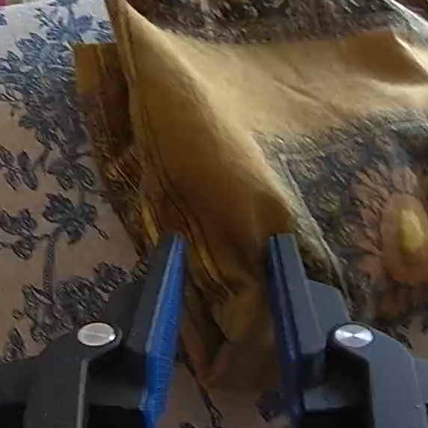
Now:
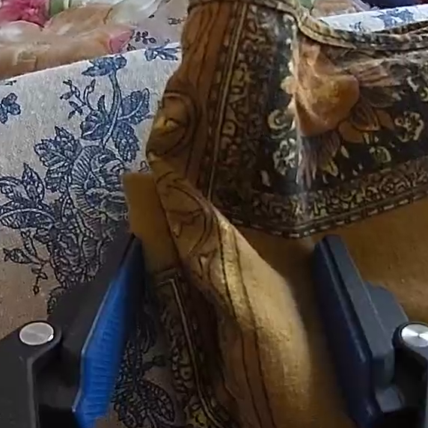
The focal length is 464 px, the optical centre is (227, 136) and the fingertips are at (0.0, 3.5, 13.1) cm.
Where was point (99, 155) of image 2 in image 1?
[57, 48]
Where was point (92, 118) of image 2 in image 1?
[54, 29]
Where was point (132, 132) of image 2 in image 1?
[80, 37]
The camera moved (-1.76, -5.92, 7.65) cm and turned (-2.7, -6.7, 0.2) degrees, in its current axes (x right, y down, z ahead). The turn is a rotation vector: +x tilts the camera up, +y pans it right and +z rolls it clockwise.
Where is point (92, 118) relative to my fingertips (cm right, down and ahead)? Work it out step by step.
Match in image 1: (54, 29)
Lens distortion: too large to triangulate
Depth: about 14.9 cm
Right of the camera: about -4.5 cm
Down from the camera: about -0.6 cm
From the fingertips = (right, down, depth) - fingertips = (-4.5, -0.6, 14.9) - (0.0, 3.5, 13.1) = (-4.5, -4.1, 1.8) cm
Is that point where the fingertips would close? no
